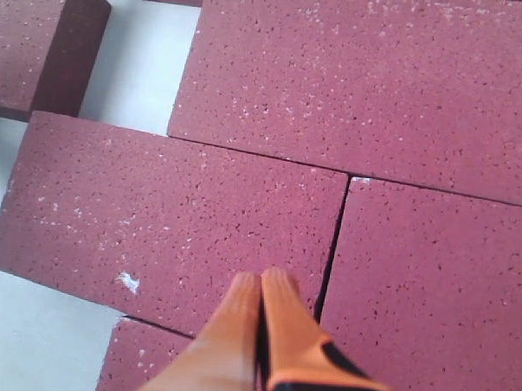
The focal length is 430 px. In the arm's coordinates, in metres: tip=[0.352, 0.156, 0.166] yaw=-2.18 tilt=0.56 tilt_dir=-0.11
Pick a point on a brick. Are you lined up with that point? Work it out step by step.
Brick: pixel (435, 298)
Going straight down, the gripper lands at: (326, 272)
Offset right in the image ≈ 0.058 m
Offset up in the image ≈ -0.012 m
Image right, in the arm's axes = (cos(yaw), sin(yaw)) = (cos(-2.18), sin(-2.18)) = (-0.572, -0.820)
Image up, in the arm's axes = (-sin(yaw), cos(yaw)) = (0.820, -0.572)
Move = offset right * image right + offset up * image up = 0.058 * (-0.572, -0.820) + (-0.012) * (0.820, -0.572) = (-0.043, -0.041) m
Target = tip + move = (0.352, 0.156) + (-0.043, -0.041) = (0.309, 0.115) m
Length of the move = sqrt((-0.043)^2 + (-0.041)^2) = 0.059 m
Lined up (within 0.02 m)? 0.059 >= 0.02, so no
